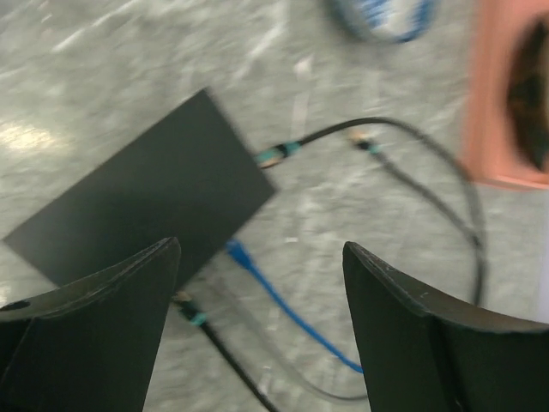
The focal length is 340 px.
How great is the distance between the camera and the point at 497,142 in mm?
483

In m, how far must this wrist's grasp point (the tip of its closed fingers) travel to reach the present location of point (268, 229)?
0.154

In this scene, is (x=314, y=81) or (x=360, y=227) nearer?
(x=314, y=81)

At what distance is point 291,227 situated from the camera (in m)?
0.316

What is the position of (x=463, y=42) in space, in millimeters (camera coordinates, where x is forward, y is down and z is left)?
(445, -222, -255)

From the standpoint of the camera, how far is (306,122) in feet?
1.042

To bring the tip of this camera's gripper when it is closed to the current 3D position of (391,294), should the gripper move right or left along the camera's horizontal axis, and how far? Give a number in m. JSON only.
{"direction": "right", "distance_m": 0.037}

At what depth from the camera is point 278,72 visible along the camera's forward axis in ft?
0.978

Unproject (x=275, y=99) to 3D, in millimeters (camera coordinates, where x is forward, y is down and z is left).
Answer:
(298, -97, -2)

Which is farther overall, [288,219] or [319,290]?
[319,290]

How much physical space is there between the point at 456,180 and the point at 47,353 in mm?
496

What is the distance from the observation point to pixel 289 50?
30.2cm

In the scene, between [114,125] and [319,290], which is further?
[319,290]

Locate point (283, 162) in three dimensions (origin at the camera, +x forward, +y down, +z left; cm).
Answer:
(30.8, -4.2, -0.9)

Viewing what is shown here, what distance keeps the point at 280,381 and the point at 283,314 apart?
0.066 meters

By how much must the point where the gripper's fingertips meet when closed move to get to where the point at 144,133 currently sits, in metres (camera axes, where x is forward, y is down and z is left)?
(0.070, -0.067, 0.079)

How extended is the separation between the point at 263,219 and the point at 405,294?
218mm

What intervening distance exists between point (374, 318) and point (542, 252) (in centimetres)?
71.1

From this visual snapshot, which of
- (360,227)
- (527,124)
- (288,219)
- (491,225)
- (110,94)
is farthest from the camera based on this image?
(491,225)

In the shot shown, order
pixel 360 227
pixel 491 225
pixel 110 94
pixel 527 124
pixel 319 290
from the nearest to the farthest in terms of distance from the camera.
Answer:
pixel 110 94
pixel 319 290
pixel 360 227
pixel 527 124
pixel 491 225

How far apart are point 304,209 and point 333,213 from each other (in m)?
0.037

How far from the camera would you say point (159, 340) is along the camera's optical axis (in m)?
0.128

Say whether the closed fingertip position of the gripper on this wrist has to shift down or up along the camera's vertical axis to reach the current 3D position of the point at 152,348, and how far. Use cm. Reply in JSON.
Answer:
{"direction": "down", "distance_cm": 3.3}

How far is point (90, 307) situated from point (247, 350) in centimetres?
24.5

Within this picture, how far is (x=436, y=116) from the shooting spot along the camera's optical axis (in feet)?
1.388

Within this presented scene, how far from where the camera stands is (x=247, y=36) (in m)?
0.280

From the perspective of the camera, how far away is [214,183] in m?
0.246
